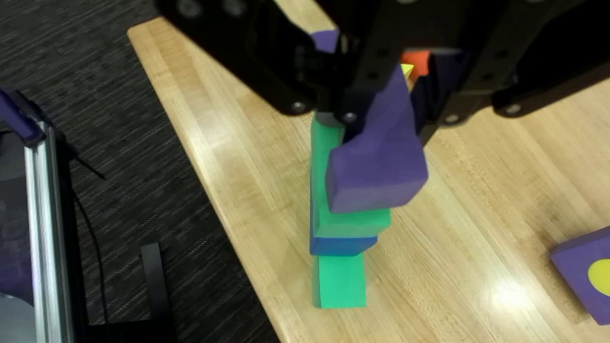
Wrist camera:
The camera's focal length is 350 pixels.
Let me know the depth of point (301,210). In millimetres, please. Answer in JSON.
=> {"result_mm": 322}
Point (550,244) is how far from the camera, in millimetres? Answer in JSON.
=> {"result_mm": 316}
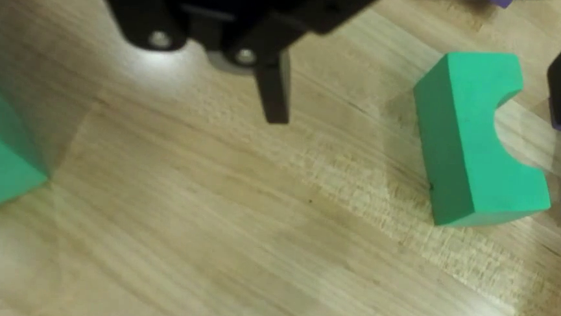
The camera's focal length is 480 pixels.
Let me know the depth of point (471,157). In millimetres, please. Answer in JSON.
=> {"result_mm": 180}
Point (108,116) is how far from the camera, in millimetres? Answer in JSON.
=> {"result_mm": 195}
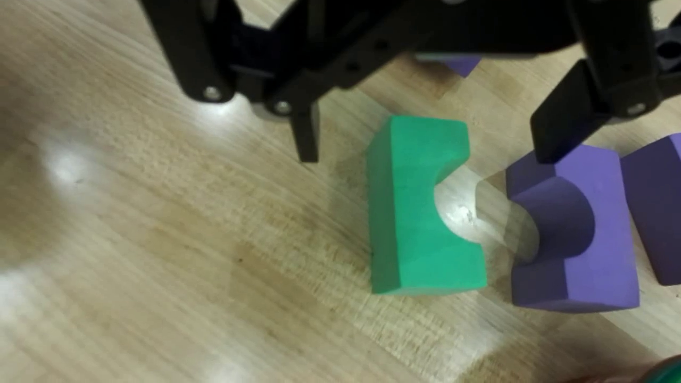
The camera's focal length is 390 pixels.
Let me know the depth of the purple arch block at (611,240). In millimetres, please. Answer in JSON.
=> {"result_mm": 171}
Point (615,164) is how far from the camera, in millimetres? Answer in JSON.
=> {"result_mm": 184}
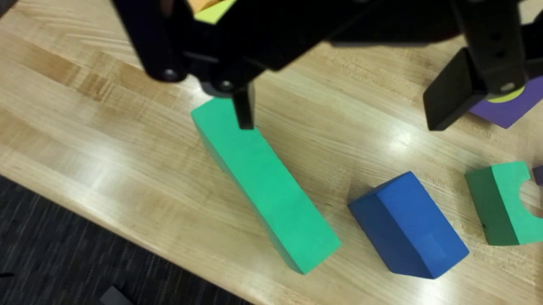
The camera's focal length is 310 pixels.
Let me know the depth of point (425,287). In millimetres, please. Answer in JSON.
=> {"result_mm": 268}
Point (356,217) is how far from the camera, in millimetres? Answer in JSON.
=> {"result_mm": 276}
